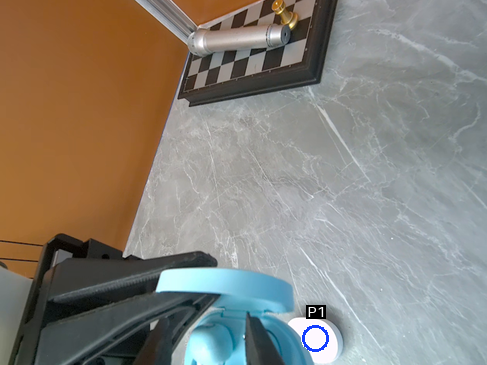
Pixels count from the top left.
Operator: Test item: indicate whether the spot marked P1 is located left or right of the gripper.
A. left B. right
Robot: B.
